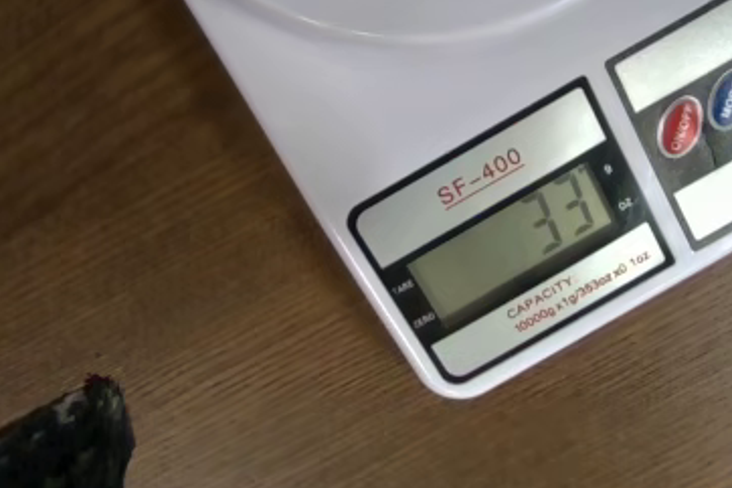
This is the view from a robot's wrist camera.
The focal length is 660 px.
1. What would it take, sideways and vertically, for the arm to point at the scale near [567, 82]?
0.029 m to the right and 0.027 m up, then it's aligned.
2. Along the approach axis, how far is the scale ahead of the jaws?
0.085 m or so.
